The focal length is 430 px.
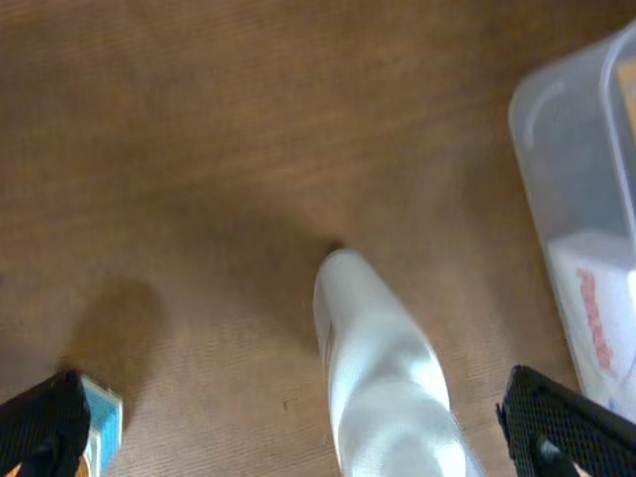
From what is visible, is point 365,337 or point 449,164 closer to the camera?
point 365,337

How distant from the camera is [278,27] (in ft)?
0.63

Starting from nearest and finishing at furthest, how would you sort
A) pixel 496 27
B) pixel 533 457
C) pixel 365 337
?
pixel 533 457 → pixel 365 337 → pixel 496 27

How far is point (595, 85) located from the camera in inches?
4.81

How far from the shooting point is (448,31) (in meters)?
0.19

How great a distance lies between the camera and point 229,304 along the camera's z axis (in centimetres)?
20.2

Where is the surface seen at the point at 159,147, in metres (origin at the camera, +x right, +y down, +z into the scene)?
(-0.073, -0.042, 0.194)

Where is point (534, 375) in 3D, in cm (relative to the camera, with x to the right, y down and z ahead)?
(4.4, 2.8, 8.8)

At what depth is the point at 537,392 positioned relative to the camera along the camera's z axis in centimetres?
8.4

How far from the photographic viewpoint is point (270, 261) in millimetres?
201

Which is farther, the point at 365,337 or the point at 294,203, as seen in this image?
the point at 294,203

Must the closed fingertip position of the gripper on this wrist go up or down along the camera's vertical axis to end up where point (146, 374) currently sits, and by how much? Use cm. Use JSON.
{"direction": "down", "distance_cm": 3.2}

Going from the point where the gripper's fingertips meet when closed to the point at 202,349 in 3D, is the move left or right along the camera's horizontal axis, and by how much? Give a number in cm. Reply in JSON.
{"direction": "left", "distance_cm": 5.1}

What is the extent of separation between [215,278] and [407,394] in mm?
125

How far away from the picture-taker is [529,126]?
7.77 inches

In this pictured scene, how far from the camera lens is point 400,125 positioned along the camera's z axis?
19.6cm

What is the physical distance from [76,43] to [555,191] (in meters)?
0.23

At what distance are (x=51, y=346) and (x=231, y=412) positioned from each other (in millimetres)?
93

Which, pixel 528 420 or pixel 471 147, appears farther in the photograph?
pixel 471 147

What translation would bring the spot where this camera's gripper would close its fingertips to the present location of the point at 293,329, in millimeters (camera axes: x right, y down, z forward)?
(-7, 10, 112)

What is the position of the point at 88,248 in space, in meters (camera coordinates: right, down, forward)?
(-0.107, 0.005, 0.194)

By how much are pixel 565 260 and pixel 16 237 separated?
0.25 m

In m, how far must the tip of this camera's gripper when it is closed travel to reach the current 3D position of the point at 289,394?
0.13

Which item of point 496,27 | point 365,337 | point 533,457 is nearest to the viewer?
point 533,457

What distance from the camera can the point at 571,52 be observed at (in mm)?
194

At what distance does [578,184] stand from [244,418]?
7.63 inches
